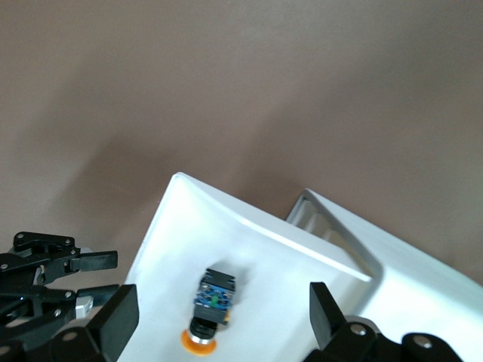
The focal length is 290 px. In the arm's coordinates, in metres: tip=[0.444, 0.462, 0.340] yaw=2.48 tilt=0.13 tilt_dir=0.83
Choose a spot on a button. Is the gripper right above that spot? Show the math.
Button: at (212, 299)
Going straight down, the gripper lands at: (236, 168)
Error right in the picture: about -0.020 m
Error up in the picture: about -0.082 m
Picture right, in the arm's axes = (cos(yaw), sin(yaw)) = (cos(2.48), sin(2.48)) = (-0.789, 0.614)
Picture up, in the arm's axes = (-sin(yaw), cos(yaw)) = (-0.614, -0.789)
Move = error right * picture right + error up * picture up = -0.020 * (-0.789, 0.614) + (-0.082) * (-0.614, -0.789) = (0.066, 0.052) m
Goal = tip + move = (0.444, 0.462) + (0.066, 0.052) = (0.510, 0.514) m
Distance to move = sqrt(0.066^2 + 0.052^2) = 0.084 m
Lined up (within 0.02 m)? 0.084 >= 0.02, so no
